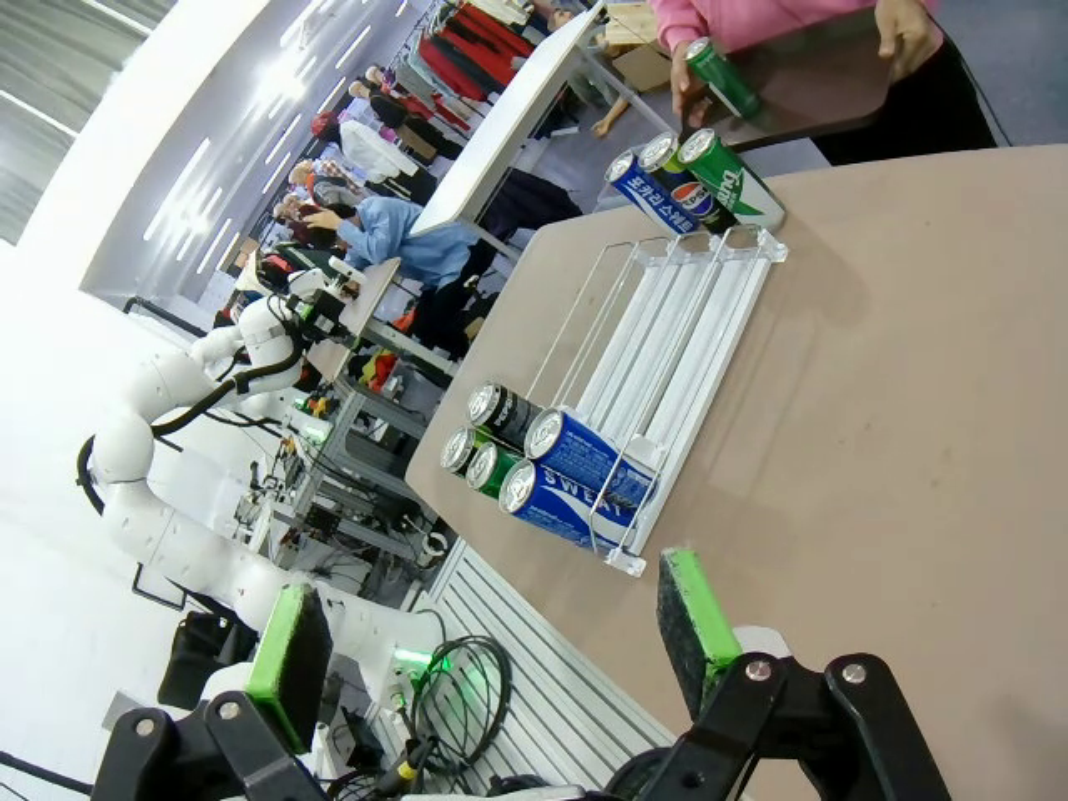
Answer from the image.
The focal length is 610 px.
Query: Range to the green can at [491, 463] (mm)?
Result: 604
Query: the blue Pocari Sweat can at [561, 443] how wide
Measure in mm.
Result: 46
Query: Camera distance of the blue Pocari Sweat can at [561, 443] (mm)?
Result: 532
Query: If you measured straight from the blue Pocari Sweat can at [561, 443] to the green can at [491, 463] with a ruler, what would you get (mm)?
Result: 101
